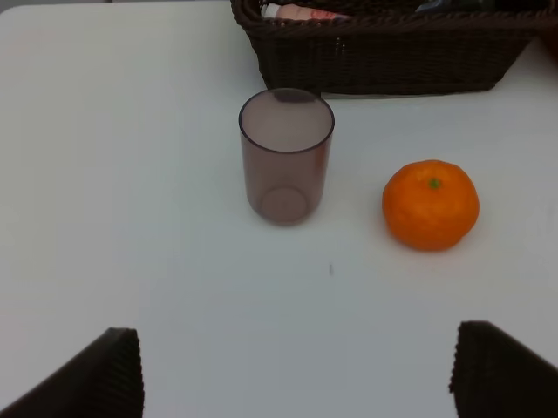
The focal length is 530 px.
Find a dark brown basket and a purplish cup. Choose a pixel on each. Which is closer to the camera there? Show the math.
Dark brown basket: pixel (392, 61), depth ≈ 49.6 cm
Purplish cup: pixel (287, 156), depth ≈ 36.9 cm
Depths: 36.9 < 49.6
Closer: purplish cup
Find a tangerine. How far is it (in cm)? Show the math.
Pixel: (432, 205)
Opposite edges: (382, 205), (479, 205)
Apparent size = 479 − 382 = 97 px
Actual size ≈ 7.3 cm
Depth = focal length × actual size / apparent size = 530 × 7.3 / 97 = 39.9 cm
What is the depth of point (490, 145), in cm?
50.5
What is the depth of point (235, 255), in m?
0.43
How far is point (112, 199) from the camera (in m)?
0.46
